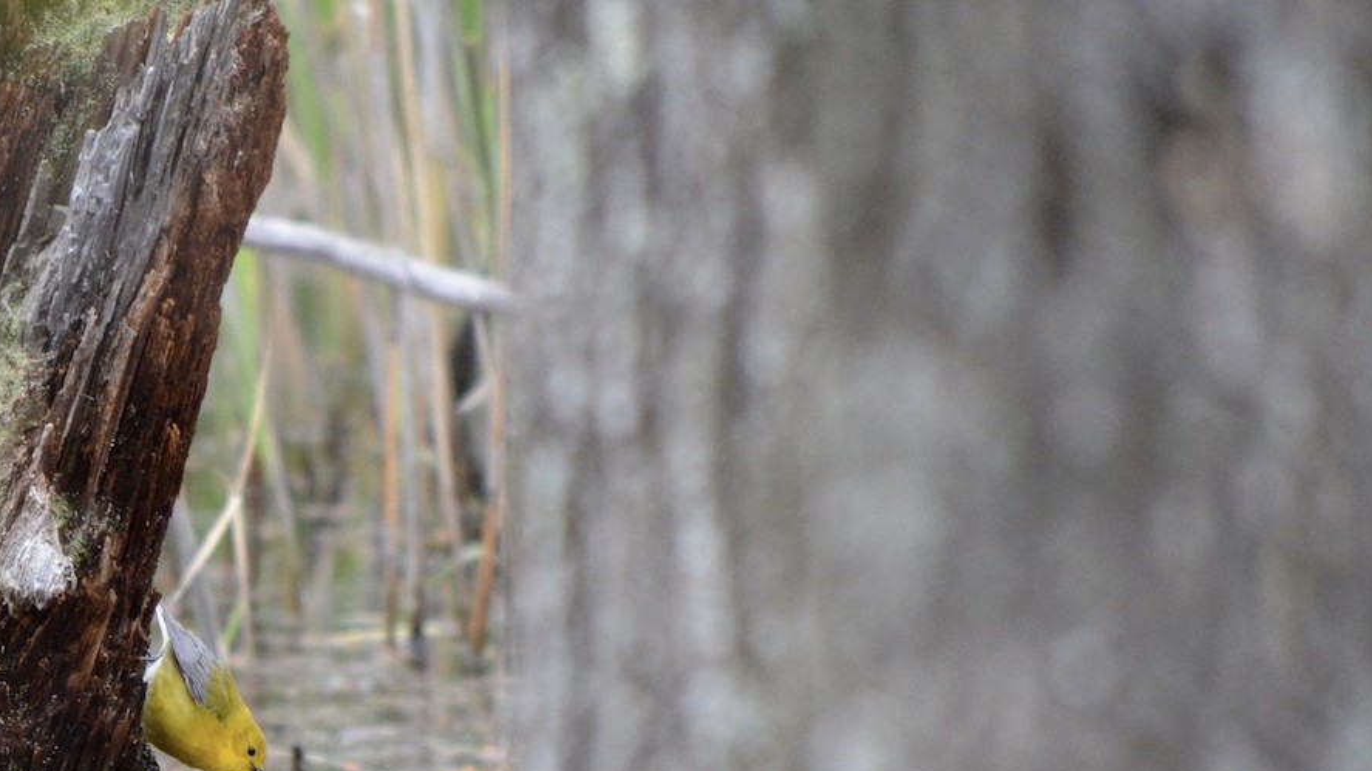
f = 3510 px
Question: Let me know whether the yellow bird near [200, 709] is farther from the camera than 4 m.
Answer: no

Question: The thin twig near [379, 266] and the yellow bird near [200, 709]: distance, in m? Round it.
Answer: 0.5 m

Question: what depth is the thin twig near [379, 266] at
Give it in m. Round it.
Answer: 2.6 m

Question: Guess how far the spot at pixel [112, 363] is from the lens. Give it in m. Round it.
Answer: 1.7 m

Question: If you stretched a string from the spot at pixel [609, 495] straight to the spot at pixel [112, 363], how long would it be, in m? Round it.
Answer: 0.6 m

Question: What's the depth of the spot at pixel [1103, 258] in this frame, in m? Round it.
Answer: 1.1 m

